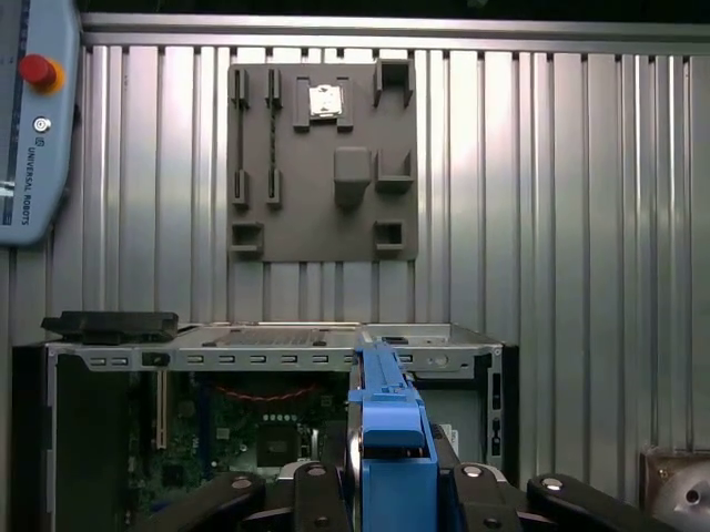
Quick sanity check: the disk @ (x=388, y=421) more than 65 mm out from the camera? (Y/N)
Y

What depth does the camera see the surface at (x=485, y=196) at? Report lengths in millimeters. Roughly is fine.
492 mm

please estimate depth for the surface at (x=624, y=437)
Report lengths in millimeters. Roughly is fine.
491 mm

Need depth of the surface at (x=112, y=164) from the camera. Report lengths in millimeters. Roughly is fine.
481 mm

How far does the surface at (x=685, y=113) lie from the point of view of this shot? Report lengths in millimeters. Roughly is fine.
501 mm

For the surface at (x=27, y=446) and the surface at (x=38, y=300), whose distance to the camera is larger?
the surface at (x=38, y=300)

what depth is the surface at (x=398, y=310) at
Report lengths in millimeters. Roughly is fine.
485 mm

